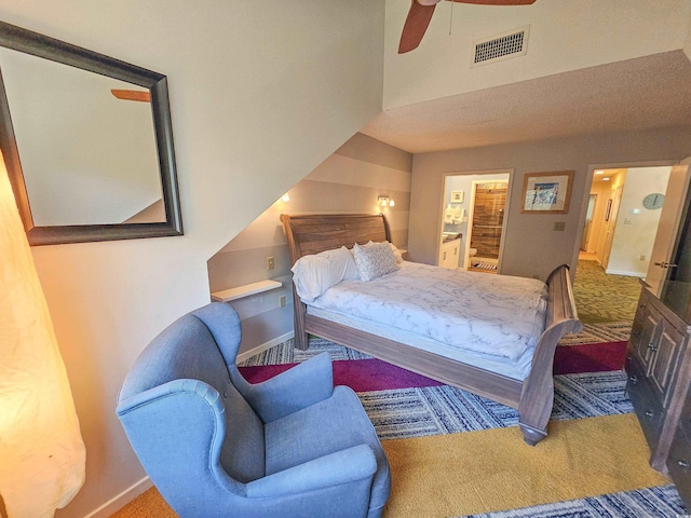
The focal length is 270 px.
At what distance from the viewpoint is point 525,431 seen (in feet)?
5.45

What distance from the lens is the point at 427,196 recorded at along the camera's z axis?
486 cm

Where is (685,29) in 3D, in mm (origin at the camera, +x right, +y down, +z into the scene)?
(2004, -1354, 1573)

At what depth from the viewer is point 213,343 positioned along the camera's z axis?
1.22m

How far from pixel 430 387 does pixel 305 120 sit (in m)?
2.30

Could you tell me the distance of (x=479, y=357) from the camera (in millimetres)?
1848

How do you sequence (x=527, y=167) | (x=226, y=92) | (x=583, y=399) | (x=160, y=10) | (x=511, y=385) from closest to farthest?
1. (x=160, y=10)
2. (x=226, y=92)
3. (x=511, y=385)
4. (x=583, y=399)
5. (x=527, y=167)

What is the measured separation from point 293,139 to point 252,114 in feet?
1.02

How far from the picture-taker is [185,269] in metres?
1.40

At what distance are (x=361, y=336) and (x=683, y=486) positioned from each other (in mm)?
1925

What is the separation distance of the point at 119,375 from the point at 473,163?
490 centimetres

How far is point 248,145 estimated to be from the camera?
1.57 m

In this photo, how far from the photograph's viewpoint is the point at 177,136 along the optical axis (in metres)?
1.30

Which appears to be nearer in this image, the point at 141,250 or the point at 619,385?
the point at 141,250

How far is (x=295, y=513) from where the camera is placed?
91cm

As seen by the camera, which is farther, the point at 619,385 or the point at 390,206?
the point at 390,206

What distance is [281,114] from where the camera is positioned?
171 centimetres

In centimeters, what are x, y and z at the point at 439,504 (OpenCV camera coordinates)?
(48, 124, 134)

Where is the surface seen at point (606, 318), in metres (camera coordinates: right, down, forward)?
(3.41, 0.78, 3.49)

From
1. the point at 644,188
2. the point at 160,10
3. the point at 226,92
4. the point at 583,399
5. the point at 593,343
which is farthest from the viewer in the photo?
the point at 644,188

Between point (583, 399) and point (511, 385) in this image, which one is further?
point (583, 399)

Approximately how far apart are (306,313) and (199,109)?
6.56ft

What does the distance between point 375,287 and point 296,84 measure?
1790 mm
